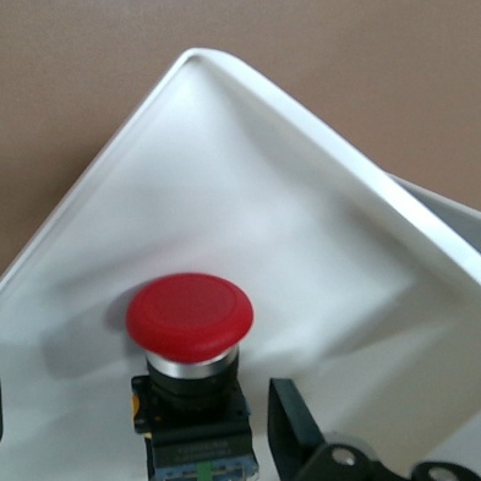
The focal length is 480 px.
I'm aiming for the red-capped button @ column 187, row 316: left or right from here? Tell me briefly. Going by the photo, right.
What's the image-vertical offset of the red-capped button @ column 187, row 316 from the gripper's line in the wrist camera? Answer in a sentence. Jog 2.5 centimetres up.
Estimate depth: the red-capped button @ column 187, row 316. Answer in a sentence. I'd say 16.8 centimetres.
